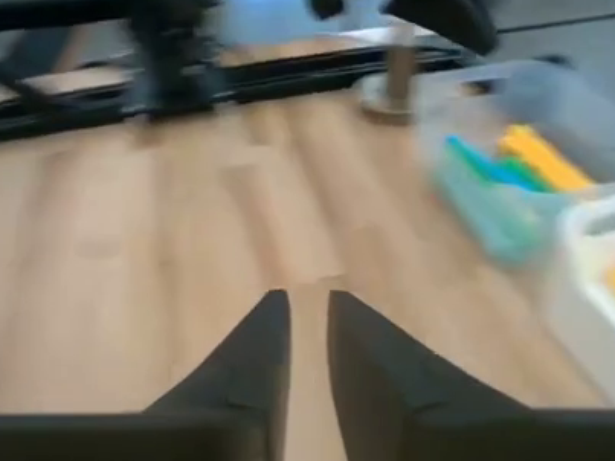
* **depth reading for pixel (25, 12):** 30.7 in.
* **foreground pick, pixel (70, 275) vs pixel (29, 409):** Pixel (29, 409).
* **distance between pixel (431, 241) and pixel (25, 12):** 30.3 in.
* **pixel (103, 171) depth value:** 19.9 in.
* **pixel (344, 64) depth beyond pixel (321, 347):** 11.9 in.
